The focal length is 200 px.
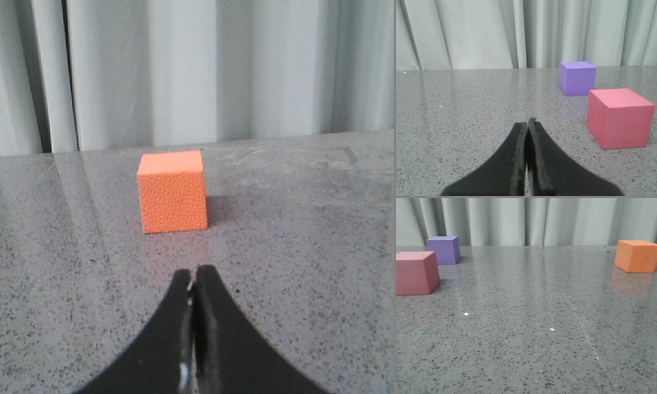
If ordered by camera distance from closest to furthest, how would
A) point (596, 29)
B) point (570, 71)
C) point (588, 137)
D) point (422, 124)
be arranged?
point (588, 137)
point (422, 124)
point (570, 71)
point (596, 29)

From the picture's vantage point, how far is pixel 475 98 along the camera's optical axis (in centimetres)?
41.8

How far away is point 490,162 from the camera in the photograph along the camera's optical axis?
2.93 inches

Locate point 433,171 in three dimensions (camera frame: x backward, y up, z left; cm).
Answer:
(-22.6, -9.2, 10.5)

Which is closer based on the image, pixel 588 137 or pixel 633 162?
pixel 633 162

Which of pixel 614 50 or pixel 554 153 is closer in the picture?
pixel 554 153

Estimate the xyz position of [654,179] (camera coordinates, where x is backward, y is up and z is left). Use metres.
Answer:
(-0.209, -0.095, -0.134)

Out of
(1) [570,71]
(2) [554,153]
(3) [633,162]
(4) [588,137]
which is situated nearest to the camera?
(2) [554,153]

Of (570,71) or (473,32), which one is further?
(473,32)

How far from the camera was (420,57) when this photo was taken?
0.62 m

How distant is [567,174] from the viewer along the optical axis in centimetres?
6.5

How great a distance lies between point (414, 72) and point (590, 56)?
563 mm

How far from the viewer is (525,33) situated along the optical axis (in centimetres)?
64.4

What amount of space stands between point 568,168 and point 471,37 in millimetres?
609

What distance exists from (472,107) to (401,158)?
148mm

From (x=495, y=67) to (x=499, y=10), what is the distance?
17.4 cm

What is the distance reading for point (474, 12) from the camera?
0.59 metres

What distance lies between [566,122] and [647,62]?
1.603 feet

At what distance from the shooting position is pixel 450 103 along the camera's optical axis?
15.65 inches

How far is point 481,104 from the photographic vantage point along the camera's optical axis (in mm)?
389

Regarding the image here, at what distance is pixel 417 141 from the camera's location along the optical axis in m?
0.28

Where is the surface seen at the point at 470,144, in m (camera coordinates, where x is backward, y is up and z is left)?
(-0.271, -0.075, 0.076)

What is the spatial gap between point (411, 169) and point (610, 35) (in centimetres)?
61.6
